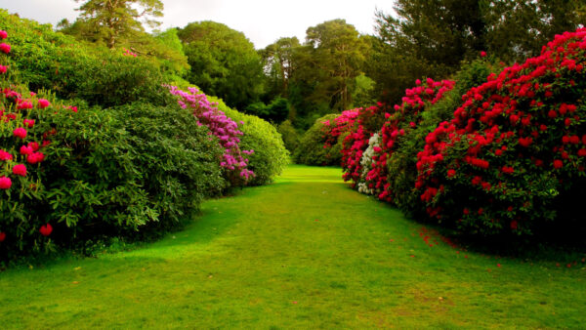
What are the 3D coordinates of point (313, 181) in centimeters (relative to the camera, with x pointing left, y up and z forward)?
(-85, -68, 1655)

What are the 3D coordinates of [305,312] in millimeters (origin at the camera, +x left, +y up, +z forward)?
(-109, -1321, 3498)

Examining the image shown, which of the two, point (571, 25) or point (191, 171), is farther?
point (571, 25)

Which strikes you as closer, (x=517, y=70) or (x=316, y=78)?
(x=517, y=70)

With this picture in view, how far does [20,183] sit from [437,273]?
497 centimetres

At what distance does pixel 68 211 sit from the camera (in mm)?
4762

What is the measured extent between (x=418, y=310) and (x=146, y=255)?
3.64 metres

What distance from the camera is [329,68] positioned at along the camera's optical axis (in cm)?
4728

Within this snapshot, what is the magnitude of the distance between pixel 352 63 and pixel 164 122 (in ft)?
136

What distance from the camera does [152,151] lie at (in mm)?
5922

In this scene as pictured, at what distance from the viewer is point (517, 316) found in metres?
3.42

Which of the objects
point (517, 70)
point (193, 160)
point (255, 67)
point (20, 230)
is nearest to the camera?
point (20, 230)

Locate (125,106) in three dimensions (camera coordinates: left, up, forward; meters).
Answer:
(2.87, 1.00, 6.71)

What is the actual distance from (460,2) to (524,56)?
3771 mm

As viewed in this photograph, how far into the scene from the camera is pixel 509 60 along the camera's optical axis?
11.7 m

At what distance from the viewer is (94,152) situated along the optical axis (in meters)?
5.15

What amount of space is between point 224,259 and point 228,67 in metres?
44.6

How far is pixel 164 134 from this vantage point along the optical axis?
659cm

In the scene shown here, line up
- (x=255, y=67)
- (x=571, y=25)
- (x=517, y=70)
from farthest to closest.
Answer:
(x=255, y=67)
(x=571, y=25)
(x=517, y=70)

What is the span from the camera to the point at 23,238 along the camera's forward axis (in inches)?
190

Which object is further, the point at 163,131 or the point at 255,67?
the point at 255,67

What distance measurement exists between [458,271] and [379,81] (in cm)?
1010

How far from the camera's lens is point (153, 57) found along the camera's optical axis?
2633cm
